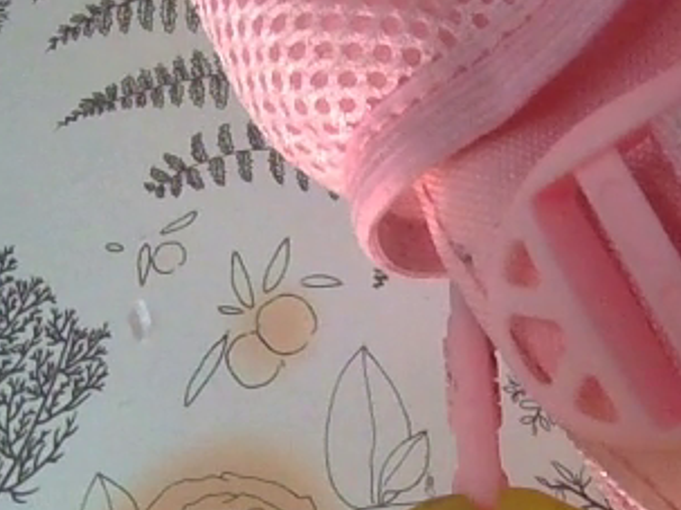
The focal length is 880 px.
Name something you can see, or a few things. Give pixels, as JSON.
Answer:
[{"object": "thin pink strap", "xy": [470, 412]}]

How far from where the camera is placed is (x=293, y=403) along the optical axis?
149 millimetres

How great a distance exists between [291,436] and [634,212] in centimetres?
8.3

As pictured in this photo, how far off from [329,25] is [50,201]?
0.09 metres

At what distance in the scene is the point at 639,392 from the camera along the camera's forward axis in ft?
0.26

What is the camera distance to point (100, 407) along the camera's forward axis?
15.2cm

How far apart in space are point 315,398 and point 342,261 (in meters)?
0.02

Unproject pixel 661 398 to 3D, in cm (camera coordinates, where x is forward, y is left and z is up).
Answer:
(8.0, -3.0, -1.4)

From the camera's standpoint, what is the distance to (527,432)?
0.14m

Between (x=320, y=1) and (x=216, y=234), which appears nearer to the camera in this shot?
(x=320, y=1)

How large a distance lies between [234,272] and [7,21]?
0.07 meters

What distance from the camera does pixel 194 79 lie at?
0.17 meters

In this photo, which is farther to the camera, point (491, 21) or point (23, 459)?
point (23, 459)

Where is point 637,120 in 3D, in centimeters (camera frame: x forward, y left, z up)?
(7.9, -2.8, 1.3)

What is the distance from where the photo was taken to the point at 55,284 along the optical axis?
16.1 centimetres

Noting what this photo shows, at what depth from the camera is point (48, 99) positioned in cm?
17.5

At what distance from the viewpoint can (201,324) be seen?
0.510ft

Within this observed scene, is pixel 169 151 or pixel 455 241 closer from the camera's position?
pixel 455 241
